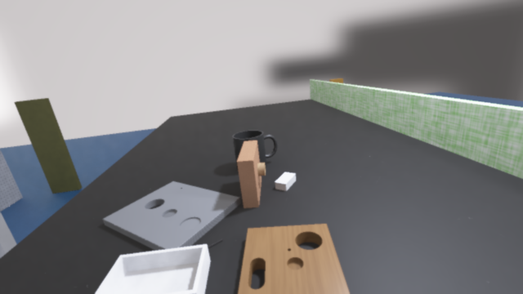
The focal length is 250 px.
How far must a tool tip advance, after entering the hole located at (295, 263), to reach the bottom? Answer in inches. 0.3
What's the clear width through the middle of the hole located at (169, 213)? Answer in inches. 1.1
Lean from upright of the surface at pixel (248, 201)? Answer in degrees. 0
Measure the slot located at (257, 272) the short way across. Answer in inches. 0.8
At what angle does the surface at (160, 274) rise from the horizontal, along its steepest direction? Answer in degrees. 0
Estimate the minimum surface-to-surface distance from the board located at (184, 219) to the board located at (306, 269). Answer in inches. 3.1
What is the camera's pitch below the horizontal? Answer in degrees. 18
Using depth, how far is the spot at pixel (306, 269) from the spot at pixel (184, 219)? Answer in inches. 9.9
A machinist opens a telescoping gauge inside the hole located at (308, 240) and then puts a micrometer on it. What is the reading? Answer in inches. 1.6
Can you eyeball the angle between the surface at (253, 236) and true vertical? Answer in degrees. 90
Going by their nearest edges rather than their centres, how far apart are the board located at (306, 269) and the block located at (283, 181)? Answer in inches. 6.0
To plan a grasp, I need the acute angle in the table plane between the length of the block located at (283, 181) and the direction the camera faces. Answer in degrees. 32
